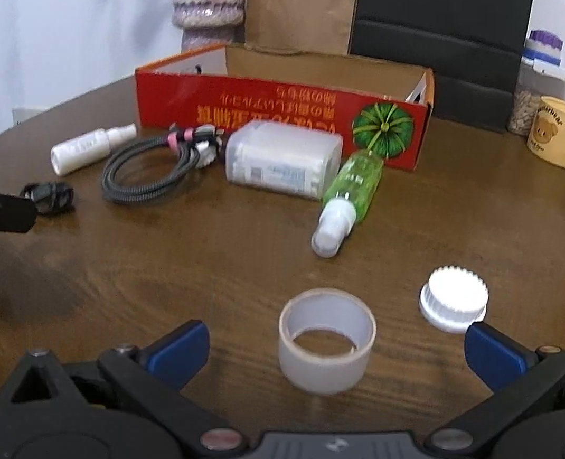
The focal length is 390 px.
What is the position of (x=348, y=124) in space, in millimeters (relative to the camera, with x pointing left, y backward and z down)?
(-62, -366, -101)

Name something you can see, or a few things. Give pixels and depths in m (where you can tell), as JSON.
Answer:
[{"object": "clear cup", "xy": [325, 346]}, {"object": "white cap", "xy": [453, 298], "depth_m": 0.201}]

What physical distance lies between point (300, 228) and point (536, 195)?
0.858ft

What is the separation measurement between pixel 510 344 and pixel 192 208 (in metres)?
0.249

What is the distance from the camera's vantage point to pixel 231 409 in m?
0.163

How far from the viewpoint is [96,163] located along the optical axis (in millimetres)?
365

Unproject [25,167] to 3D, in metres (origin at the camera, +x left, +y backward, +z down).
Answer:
(0.291, -0.366, -0.068)

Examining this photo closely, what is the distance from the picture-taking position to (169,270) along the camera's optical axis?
239 millimetres

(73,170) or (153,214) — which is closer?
(153,214)

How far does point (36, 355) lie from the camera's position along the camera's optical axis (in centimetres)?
7.9

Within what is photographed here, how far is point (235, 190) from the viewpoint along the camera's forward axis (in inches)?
12.80

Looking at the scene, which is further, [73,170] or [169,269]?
[73,170]

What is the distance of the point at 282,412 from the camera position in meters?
0.162

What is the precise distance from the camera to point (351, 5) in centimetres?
55.5

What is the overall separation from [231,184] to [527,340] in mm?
255

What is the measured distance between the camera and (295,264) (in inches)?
9.80

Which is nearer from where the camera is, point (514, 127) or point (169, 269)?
point (169, 269)

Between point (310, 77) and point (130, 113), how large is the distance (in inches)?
10.84
